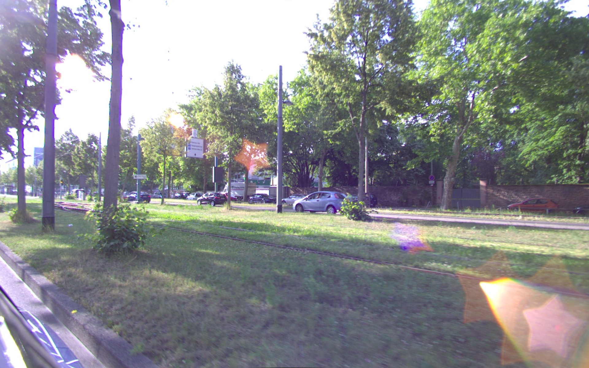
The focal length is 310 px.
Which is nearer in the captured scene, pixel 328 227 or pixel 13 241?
pixel 13 241

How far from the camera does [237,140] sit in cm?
2030

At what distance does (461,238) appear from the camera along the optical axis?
30.1 feet

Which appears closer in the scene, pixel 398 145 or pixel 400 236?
pixel 400 236

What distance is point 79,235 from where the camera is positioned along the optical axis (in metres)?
9.32

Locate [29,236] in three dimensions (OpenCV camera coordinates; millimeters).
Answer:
(-7591, 1509, 8932)

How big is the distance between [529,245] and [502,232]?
293 centimetres

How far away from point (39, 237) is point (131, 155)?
25.1m

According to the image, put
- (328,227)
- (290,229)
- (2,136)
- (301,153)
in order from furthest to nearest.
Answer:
(301,153), (2,136), (328,227), (290,229)

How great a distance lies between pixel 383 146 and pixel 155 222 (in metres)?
34.5

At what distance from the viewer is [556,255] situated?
669 cm

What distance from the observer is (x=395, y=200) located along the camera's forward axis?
38308mm

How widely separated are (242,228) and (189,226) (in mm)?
2150

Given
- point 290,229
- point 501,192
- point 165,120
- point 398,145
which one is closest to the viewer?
point 290,229

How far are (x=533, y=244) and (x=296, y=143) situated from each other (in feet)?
87.4

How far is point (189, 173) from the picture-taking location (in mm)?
45204

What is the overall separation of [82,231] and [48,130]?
3.36 metres

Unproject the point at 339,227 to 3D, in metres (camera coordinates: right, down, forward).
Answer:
(1.82, 1.62, 11.38)

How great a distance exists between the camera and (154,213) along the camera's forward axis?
17509mm

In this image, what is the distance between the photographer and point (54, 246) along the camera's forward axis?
24.0 ft

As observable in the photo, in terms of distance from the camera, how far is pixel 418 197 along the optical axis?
36.2 m

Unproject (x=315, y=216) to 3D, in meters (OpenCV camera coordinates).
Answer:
(1.40, 1.75, 16.56)
